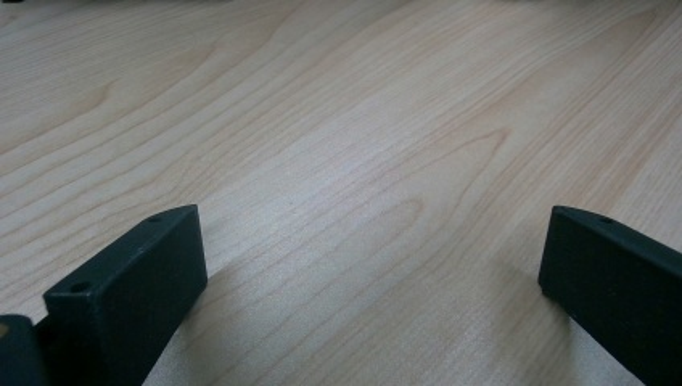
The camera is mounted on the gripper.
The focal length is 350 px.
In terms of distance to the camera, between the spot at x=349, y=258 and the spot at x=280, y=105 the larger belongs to the spot at x=280, y=105.
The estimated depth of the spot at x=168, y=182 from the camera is 11.5 centimetres.
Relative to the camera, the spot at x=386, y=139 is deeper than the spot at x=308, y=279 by 3.3 centimetres.
